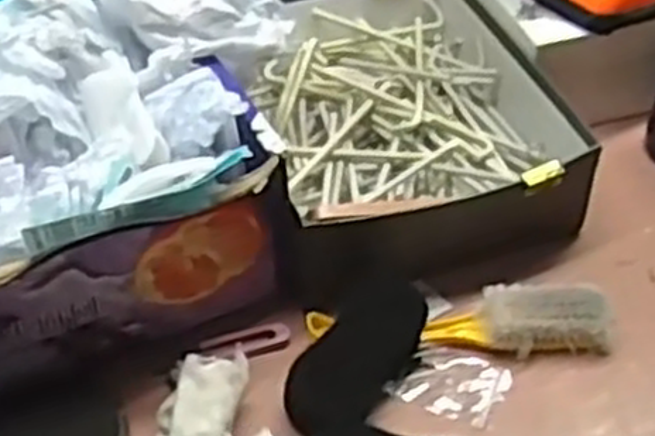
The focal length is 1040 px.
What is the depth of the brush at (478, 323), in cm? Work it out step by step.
Edge pixels: (304, 321), (612, 321)
True size across the view: about 23.3 cm
Size in pixels = 612 - 304 = 308 px
Depth = focal length * true size / size in pixels = 1040 * 23.3 / 308 = 78.7 cm
